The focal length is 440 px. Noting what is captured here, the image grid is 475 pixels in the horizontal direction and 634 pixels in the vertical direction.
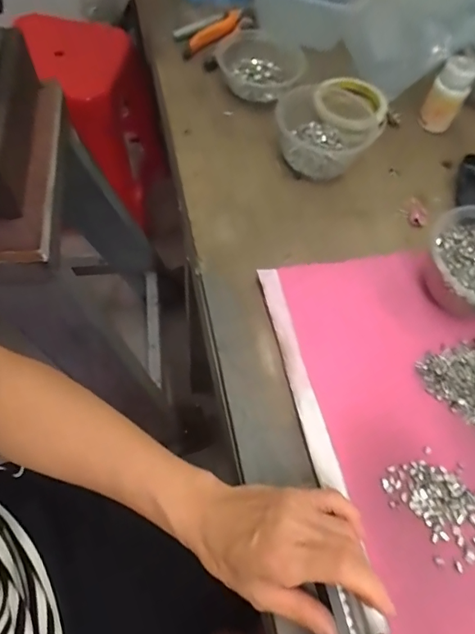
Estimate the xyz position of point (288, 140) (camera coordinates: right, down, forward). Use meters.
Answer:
(0.061, -0.211, 0.522)

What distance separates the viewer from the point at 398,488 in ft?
1.185

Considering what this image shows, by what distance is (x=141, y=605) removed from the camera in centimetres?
50.3

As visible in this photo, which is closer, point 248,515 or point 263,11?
point 248,515

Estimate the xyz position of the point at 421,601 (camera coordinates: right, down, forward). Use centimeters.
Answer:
(13.7, 21.0, 33.0)

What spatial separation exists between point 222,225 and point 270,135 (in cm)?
15.5

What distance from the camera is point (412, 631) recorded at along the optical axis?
32.1 cm

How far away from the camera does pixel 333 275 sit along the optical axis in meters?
0.448

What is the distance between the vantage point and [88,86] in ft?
3.002

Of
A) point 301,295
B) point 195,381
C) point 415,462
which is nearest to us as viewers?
point 415,462

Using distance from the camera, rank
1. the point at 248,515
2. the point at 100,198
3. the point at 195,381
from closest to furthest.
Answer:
1. the point at 248,515
2. the point at 100,198
3. the point at 195,381

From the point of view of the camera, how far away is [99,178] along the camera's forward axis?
2.752 ft

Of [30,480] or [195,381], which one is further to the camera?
[195,381]

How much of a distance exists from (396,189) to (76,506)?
1.740ft

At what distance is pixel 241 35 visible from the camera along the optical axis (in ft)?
1.955

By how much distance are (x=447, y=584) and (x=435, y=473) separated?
0.259 ft

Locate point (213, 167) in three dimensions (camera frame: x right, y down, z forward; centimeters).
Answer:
(-2.8, -17.8, 52.3)

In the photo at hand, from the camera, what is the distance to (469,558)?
34.1 centimetres

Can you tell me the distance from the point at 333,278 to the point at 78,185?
61.1cm

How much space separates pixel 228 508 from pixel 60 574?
11.23 inches

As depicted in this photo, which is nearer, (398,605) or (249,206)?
(398,605)

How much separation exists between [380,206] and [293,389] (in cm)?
26.0

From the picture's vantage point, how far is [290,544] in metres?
0.287
